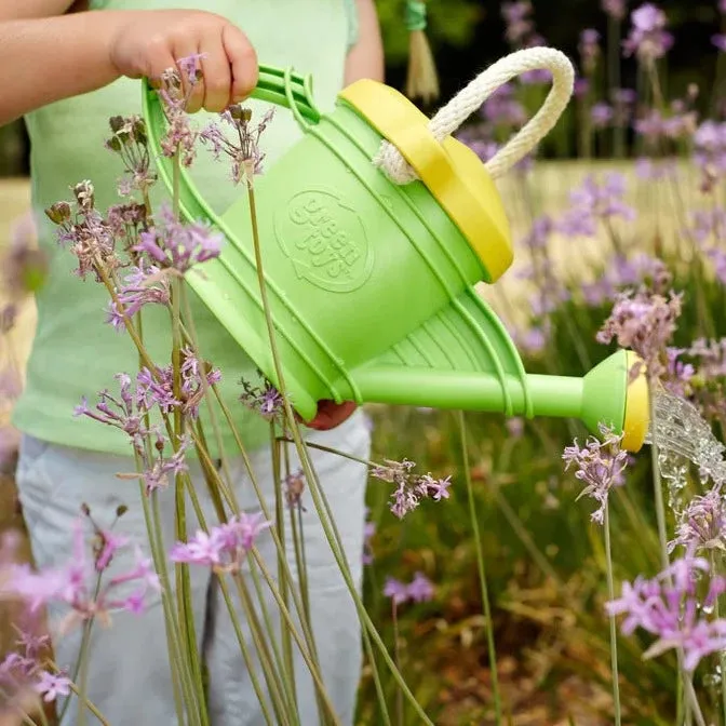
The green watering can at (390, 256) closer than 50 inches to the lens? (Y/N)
Y.

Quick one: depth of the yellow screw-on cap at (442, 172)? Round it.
30 inches.

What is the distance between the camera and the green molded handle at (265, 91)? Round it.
32 inches.

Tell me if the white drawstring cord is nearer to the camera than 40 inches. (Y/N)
Y.

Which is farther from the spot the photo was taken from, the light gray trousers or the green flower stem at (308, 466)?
The light gray trousers.

